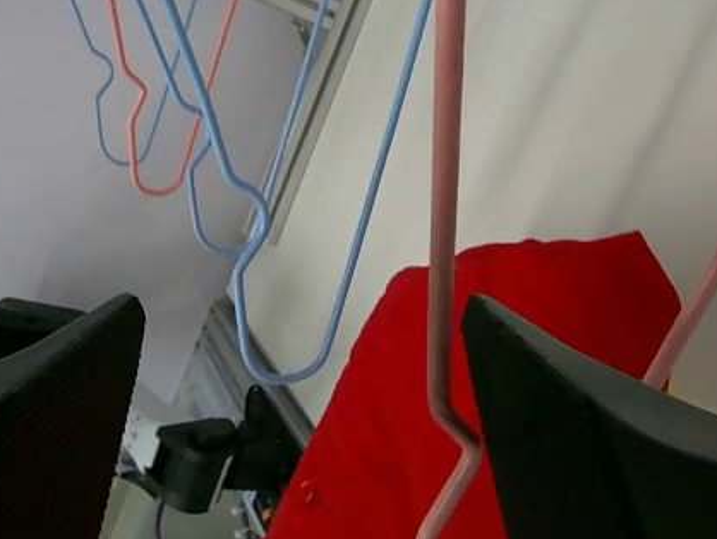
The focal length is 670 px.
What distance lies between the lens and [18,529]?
3.36 inches

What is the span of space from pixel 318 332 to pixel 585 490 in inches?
27.10

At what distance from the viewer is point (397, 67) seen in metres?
0.755

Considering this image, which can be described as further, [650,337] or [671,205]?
[671,205]

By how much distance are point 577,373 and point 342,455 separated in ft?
1.057

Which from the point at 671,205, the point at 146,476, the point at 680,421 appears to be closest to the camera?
the point at 680,421

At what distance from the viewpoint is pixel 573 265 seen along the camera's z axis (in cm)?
25.9

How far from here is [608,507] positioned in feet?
0.270

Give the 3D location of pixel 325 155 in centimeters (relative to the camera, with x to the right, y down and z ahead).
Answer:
(-4.3, -14.5, 84.2)

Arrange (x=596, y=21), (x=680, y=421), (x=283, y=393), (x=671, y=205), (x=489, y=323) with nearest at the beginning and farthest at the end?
(x=680, y=421) < (x=489, y=323) < (x=671, y=205) < (x=596, y=21) < (x=283, y=393)

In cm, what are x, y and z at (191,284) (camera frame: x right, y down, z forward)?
(-24.3, 2.1, 96.5)

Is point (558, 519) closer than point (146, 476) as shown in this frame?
Yes

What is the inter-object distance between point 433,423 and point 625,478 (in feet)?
0.890

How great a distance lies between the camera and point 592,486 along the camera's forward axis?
8.6 centimetres

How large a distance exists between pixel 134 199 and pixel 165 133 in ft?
0.324

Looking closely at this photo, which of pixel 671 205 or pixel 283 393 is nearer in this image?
pixel 671 205

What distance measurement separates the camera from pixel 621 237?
26.1 cm

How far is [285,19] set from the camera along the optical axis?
842mm

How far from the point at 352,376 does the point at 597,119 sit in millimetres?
284

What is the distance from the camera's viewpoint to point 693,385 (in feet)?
1.418

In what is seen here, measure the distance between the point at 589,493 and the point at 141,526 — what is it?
1.075 meters

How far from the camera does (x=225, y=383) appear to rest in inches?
36.08

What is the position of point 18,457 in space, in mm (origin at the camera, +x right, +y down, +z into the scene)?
(-43, 24, 84)
